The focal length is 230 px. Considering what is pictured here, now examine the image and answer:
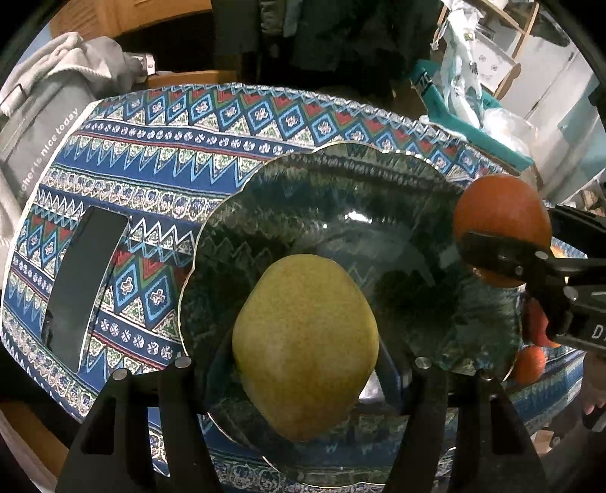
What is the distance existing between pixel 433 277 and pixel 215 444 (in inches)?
8.62

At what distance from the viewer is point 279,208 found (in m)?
0.197

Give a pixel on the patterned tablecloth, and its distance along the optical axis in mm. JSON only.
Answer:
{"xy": [189, 125], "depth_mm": 206}

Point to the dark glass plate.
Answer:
[341, 197]

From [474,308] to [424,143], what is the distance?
199 millimetres

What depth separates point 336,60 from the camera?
342 mm

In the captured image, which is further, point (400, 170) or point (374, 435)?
point (400, 170)

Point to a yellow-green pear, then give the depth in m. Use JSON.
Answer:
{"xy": [305, 343], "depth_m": 0.072}

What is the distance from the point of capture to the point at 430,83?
33.5cm

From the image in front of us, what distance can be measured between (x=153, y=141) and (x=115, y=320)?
0.192 metres

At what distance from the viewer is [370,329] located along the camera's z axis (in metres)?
0.084

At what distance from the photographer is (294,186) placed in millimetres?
200

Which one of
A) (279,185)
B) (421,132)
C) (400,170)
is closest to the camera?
(400,170)

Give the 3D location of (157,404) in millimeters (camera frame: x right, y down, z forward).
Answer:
(-51, 53, 58)

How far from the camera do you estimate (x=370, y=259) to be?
7.44 inches

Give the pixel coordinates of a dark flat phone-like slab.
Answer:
(85, 283)

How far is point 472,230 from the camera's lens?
0.094 meters

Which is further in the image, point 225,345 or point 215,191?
point 215,191

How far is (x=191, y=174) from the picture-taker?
0.659 ft

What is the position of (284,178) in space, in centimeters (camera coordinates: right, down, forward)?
(-1.5, -6.7, 19.5)

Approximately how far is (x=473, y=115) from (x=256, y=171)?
54.7 cm
